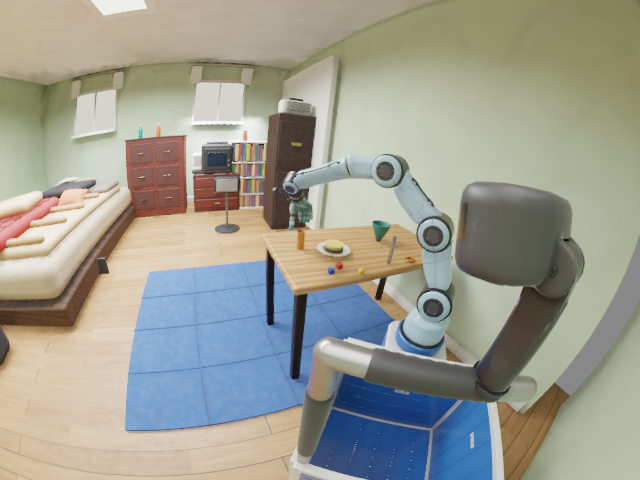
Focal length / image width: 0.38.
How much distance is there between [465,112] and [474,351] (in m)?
1.681

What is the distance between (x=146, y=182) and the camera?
3100mm

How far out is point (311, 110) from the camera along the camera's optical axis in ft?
9.807

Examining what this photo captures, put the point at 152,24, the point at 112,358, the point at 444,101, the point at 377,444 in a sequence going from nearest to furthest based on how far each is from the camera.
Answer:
the point at 377,444, the point at 112,358, the point at 444,101, the point at 152,24

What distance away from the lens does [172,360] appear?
1214 millimetres

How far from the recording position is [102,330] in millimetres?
1232

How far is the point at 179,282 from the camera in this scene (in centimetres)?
196.4

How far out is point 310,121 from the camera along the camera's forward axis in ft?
9.682

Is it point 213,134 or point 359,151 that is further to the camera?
point 213,134

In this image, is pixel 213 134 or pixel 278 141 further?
pixel 213 134

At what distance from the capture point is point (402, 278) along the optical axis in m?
2.072

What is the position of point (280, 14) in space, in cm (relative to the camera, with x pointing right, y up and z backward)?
(-42.5, 242.9, -180.6)

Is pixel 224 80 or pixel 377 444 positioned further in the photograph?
pixel 224 80

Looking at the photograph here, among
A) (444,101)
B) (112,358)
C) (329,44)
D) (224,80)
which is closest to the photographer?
(112,358)

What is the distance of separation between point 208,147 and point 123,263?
218.8cm

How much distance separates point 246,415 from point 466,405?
104.4 centimetres

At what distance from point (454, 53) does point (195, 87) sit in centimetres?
412.1

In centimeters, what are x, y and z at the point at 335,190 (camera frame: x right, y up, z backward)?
(19.4, 61.9, -300.4)

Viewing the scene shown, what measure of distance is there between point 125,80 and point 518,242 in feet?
17.594

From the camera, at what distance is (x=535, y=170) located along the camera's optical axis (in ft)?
3.122

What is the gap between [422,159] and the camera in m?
1.735

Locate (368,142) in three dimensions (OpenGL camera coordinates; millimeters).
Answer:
(494, 992, -2315)

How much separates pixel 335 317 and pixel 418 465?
1276 millimetres
